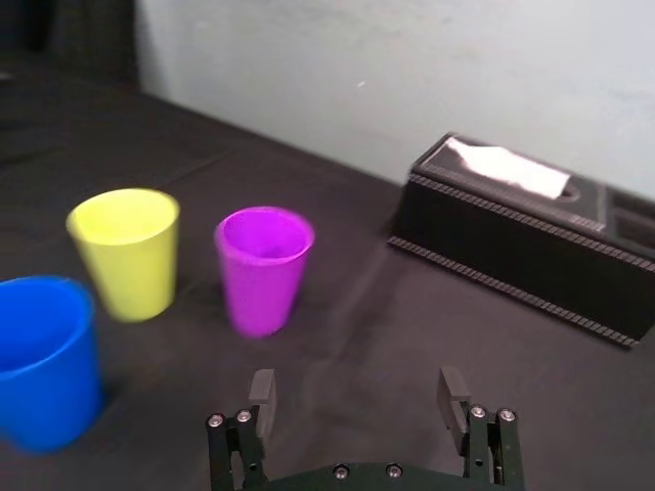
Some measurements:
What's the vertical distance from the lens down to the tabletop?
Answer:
0.245 m
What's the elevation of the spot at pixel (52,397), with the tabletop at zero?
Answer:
0.055 m
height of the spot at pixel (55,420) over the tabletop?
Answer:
0.032 m
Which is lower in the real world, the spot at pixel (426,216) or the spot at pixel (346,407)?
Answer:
the spot at pixel (346,407)
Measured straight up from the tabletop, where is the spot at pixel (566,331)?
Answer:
0.000 m
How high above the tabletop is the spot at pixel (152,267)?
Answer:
0.055 m
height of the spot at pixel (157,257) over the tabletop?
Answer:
0.062 m
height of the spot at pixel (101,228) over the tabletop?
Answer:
0.061 m
